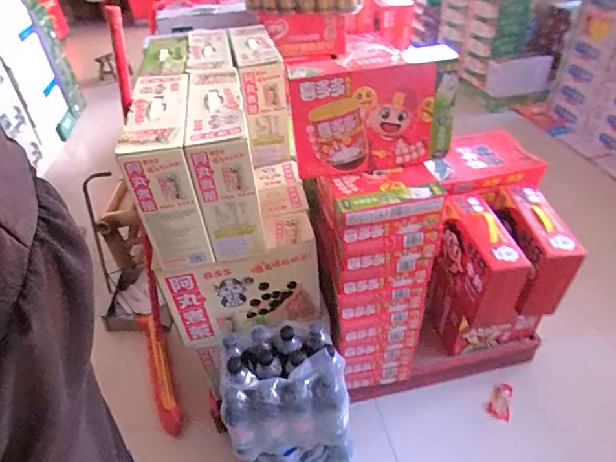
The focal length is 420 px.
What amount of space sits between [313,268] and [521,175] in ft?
2.329

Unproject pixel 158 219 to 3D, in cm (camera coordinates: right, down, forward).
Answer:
(-28.6, -2.2, 79.4)

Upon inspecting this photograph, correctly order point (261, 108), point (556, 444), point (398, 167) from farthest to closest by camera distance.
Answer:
1. point (556, 444)
2. point (261, 108)
3. point (398, 167)

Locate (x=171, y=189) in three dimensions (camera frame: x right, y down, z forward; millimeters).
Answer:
(-248, -74, 753)

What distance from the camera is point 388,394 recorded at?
4.390 feet

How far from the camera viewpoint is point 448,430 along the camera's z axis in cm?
123.6

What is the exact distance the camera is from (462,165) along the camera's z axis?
4.220 feet

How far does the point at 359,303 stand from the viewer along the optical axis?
0.996 metres

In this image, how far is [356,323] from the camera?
1.028 meters

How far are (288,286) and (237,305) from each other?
0.429 feet

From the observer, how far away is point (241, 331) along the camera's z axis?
1.047 meters

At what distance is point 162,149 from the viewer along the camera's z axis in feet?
2.372

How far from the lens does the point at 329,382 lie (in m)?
0.841

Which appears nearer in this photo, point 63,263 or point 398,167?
point 63,263

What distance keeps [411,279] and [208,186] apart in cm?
50.9

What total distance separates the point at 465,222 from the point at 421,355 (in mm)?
453

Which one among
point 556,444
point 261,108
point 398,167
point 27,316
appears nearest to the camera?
point 27,316

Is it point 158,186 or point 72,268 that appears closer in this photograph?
point 72,268

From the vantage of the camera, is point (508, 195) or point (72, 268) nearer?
point (72, 268)

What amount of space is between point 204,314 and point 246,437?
0.943 ft

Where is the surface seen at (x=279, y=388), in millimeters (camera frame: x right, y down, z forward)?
(-57, 318, 840)

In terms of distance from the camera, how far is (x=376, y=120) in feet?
2.820

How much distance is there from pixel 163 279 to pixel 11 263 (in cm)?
79.0
